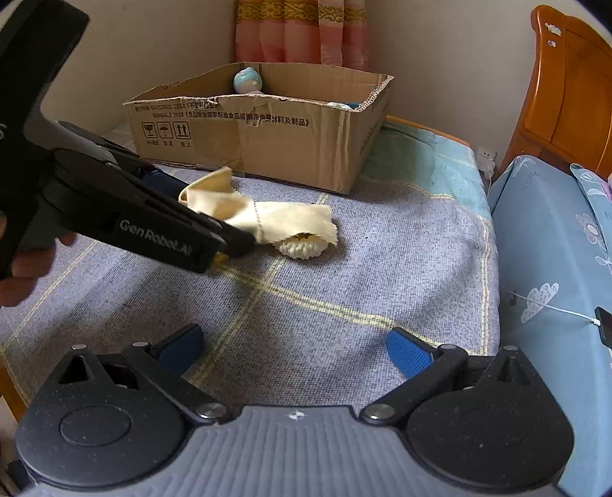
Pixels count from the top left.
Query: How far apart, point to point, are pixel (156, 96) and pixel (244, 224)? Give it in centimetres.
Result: That's roughly 23.9 cm.
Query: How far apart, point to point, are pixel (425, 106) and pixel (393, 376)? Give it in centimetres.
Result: That's roughly 111.0 cm.
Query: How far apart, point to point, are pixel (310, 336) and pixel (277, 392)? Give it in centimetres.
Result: That's roughly 3.7 cm.
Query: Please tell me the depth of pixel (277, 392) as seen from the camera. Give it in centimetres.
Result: The camera is 13.0 cm from pixel (277, 392).
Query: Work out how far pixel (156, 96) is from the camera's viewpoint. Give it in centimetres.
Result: The camera is 27.2 cm from pixel (156, 96).
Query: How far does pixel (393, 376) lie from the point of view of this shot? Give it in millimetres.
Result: I'd say 135 mm.
